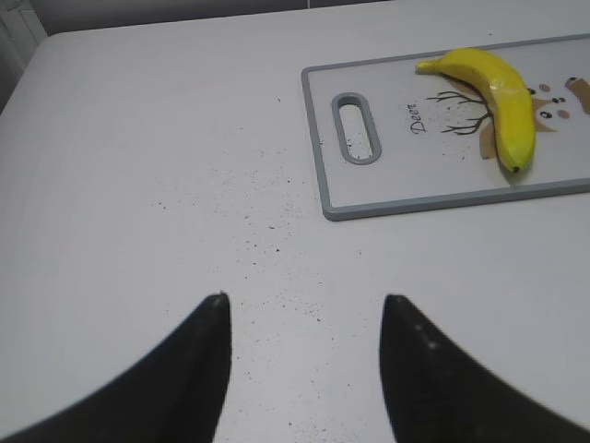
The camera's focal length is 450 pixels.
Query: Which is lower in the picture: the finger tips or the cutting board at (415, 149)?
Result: the finger tips
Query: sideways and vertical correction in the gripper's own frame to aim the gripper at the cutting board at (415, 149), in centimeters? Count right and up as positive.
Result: 11.2, -3.1
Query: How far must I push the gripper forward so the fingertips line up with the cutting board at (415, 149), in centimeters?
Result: 34.0
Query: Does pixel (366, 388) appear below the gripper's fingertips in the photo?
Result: yes
